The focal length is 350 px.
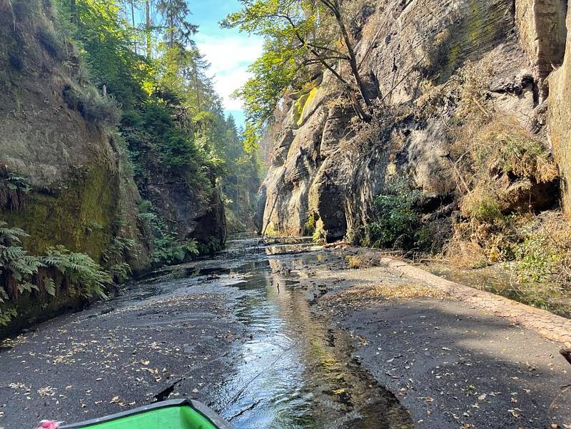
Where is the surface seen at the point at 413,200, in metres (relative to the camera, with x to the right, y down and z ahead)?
(4.61, -0.50, 12.52)

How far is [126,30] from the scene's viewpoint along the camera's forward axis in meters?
22.9

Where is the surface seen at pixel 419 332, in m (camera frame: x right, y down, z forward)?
(1.81, 1.60, 4.72)

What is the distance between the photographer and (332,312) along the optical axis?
625cm

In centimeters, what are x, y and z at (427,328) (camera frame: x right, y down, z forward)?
(197, 158, 484)

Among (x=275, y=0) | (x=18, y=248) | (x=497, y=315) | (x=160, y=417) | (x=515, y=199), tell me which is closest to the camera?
(x=160, y=417)

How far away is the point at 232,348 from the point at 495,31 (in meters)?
14.5

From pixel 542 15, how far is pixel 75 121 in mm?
13968

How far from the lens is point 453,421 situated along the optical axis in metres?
2.79

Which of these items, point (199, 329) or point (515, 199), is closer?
point (199, 329)

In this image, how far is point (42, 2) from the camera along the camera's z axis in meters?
10.1

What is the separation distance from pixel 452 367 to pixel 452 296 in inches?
116

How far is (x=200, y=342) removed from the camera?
5.16 meters

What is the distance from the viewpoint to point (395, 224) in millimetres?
12836

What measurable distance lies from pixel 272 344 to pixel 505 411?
2.94 metres

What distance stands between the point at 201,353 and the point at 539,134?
9310mm

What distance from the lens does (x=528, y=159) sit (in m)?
8.10

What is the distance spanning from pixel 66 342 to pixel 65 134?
6114 millimetres

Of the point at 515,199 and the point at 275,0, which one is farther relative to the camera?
the point at 275,0

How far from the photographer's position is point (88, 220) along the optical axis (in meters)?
9.34

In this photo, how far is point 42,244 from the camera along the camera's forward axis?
24.6 ft

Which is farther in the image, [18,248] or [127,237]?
[127,237]

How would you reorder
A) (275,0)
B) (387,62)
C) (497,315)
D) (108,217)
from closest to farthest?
1. (497,315)
2. (108,217)
3. (275,0)
4. (387,62)
